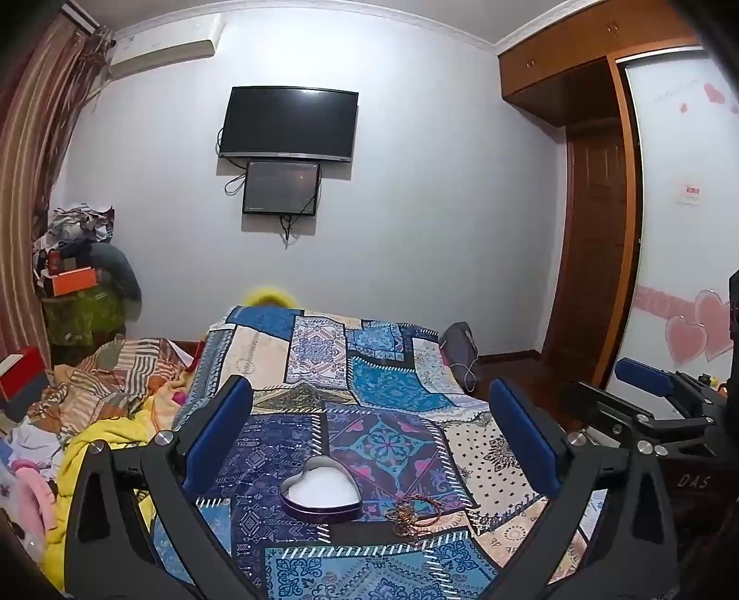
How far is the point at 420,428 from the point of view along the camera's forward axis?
0.459m

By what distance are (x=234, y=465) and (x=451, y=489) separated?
1.034 feet

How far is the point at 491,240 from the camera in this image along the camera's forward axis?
5.843 feet

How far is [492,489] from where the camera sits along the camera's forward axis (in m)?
0.322

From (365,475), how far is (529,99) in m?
2.298

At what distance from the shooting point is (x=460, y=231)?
1710mm

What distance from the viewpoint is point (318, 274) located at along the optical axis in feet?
5.153

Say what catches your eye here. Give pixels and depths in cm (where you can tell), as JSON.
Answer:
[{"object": "orange box", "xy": [74, 281]}, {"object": "TV", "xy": [288, 122], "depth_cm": 124.9}, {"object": "open heart-shaped purple box", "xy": [320, 489], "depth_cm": 29.5}, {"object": "patchwork bedspread", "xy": [383, 382], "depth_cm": 77.1}]

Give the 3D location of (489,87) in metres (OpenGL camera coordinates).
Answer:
(0.855, 1.522, -1.500)

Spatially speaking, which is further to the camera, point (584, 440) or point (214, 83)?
point (214, 83)

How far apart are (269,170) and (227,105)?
0.544 meters

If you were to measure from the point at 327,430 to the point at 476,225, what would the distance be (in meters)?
1.665

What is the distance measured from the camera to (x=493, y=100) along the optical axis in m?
1.533

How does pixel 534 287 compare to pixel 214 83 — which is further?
pixel 534 287

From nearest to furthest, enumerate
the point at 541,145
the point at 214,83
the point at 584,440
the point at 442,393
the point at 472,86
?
the point at 584,440, the point at 442,393, the point at 214,83, the point at 472,86, the point at 541,145

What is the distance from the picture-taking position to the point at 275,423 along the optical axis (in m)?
0.409

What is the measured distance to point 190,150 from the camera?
3.959ft

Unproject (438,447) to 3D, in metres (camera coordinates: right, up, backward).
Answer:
(0.111, -0.248, -0.413)
